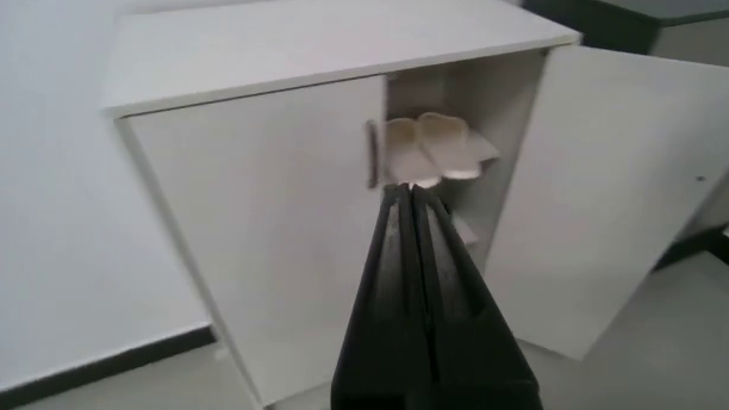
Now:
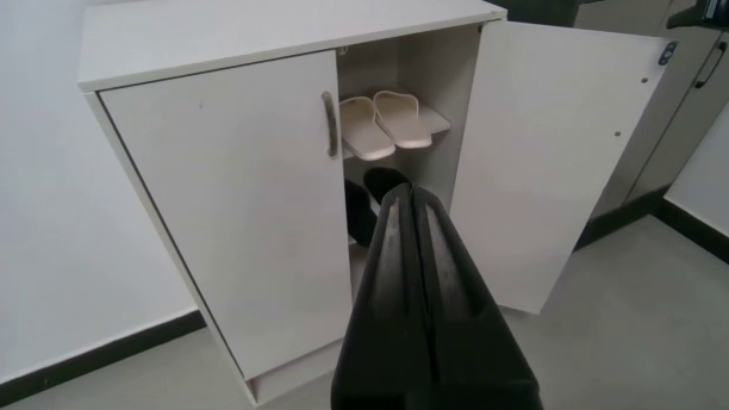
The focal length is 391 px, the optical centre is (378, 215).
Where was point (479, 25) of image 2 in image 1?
[545, 49]
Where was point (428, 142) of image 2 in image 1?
[476, 173]
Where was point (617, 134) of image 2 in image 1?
[700, 178]
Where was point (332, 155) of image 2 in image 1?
[372, 187]
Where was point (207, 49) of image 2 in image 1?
[245, 70]
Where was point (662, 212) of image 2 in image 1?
[720, 249]
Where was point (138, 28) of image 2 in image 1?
[174, 41]
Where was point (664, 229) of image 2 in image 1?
[723, 269]
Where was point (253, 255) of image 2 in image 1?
[279, 286]
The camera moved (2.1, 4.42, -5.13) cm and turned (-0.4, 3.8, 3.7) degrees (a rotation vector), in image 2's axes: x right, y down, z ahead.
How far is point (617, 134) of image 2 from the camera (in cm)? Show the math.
In image 1: (700, 178)
Lens distortion: small
With the camera's turn undone = (700, 178) rotated by (0.4, -3.8, -3.7) degrees = (656, 158)
Disparity in x = 656 - 617 = 39 px
Pixels from centre = 656 - 378 = 278 px
Depth = (focal length × move right - pixels from centre × move ahead) / disparity = (391 × 2.1 - 278 × (-5.13)) / 39 = (821.1 - (-1426.14)) / 39 = 2247.24 / 39 = 57.6 cm
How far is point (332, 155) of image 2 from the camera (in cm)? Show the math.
In image 1: (372, 187)
Lens distortion: small
With the camera's turn undone = (372, 187) rotated by (0.4, -3.8, -3.7) degrees = (344, 185)
Disparity in y = 185 - 155 = 30 px
Pixels from centre = 185 - 215 = -30 px
Depth = (focal length × move down - pixels from centre × move ahead) / disparity = (391 × 4.42 - (-30) × (-5.13)) / 30 = (1728.22 - 153.9) / 30 = 1574.32 / 30 = 52.5 cm
